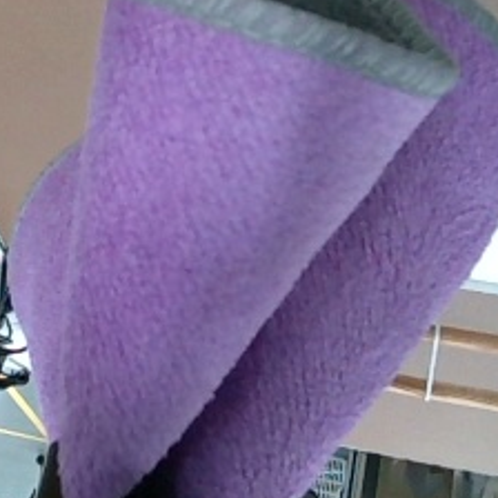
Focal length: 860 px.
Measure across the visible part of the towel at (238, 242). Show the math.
Physical size ≈ 7.0 cm
Opposite edges: (47, 171), (432, 316)
Size in the image = √((432 - 47)² + (316 - 171)²) = 411 px
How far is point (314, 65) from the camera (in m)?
0.113
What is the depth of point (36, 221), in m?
0.157
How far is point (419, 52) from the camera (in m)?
0.118
